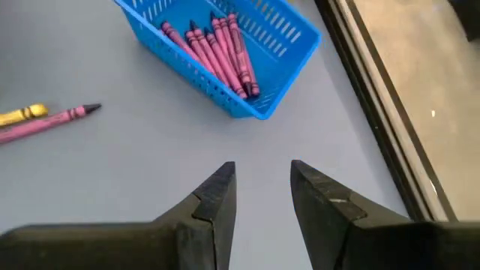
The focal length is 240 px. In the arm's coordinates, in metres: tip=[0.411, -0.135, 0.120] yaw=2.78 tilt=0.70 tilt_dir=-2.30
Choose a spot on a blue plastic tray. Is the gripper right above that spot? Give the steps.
Blue plastic tray: at (280, 37)
Going straight down, the gripper lands at: (210, 190)
Offset right in the image ≈ 0.062 m
Offset up in the image ≈ 0.155 m
Image right, in the arm's axes = (cos(yaw), sin(yaw)) = (cos(2.78), sin(2.78)) = (-0.935, 0.354)
Image up, in the arm's axes = (-sin(yaw), cos(yaw)) = (-0.354, -0.935)
Move = offset right × image right + offset up × image up = 0.062 × (-0.935, 0.354) + 0.155 × (-0.354, -0.935) = (-0.113, -0.123) m
Target = tip + move = (0.411, -0.135) + (-0.113, -0.123) = (0.298, -0.258) m
Distance to move = √((-0.113)² + (-0.123)²) = 0.167 m
Lined up (within 0.02 m)? 0.167 ≥ 0.02, so no
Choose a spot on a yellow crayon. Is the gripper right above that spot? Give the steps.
Yellow crayon: at (35, 111)
Going straight down, the gripper lands at: (210, 190)
Offset right in the image ≈ -0.141 m
Offset up in the image ≈ 0.056 m
Image right, in the arm's axes = (cos(yaw), sin(yaw)) = (cos(2.78), sin(2.78)) = (-0.935, 0.354)
Image up, in the arm's axes = (-sin(yaw), cos(yaw)) = (-0.354, -0.935)
Move = offset right × image right + offset up × image up = -0.141 × (-0.935, 0.354) + 0.056 × (-0.354, -0.935) = (0.112, -0.102) m
Target = tip + move = (0.411, -0.135) + (0.112, -0.102) = (0.523, -0.237) m
Distance to move = √(0.112² + (-0.102)²) = 0.151 m
Lined up (within 0.02 m)? 0.151 ≥ 0.02, so no
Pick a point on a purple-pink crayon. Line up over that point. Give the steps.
Purple-pink crayon: at (34, 127)
Going straight down, the gripper lands at: (210, 190)
Offset right in the image ≈ -0.140 m
Offset up in the image ≈ 0.043 m
Image right, in the arm's axes = (cos(yaw), sin(yaw)) = (cos(2.78), sin(2.78)) = (-0.935, 0.354)
Image up, in the arm's axes = (-sin(yaw), cos(yaw)) = (-0.354, -0.935)
Move = offset right × image right + offset up × image up = -0.140 × (-0.935, 0.354) + 0.043 × (-0.354, -0.935) = (0.116, -0.090) m
Target = tip + move = (0.411, -0.135) + (0.116, -0.090) = (0.527, -0.225) m
Distance to move = √(0.116² + (-0.090)²) = 0.147 m
Lined up before moving (within 0.02 m)? 0.147 ≥ 0.02, so no
